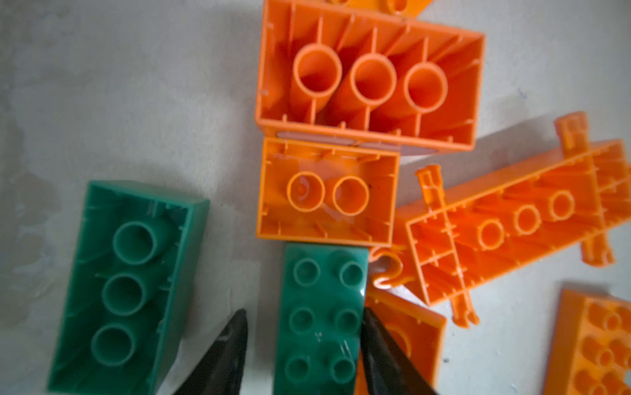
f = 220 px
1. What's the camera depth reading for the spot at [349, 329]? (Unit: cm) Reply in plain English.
The spot at [349, 329] sits 8.1 centimeters from the camera.
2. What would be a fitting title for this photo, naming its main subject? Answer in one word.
Bricks
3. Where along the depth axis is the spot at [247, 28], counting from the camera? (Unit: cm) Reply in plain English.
The spot at [247, 28] is at a depth of 9.2 centimeters.
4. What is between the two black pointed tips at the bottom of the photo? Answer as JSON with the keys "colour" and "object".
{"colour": "green", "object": "toy brick"}
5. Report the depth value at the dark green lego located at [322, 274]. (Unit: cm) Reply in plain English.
Along the camera's viewing axis, the dark green lego located at [322, 274] is 8.1 centimeters out.
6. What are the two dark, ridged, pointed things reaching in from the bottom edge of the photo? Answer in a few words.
Gripper fingers
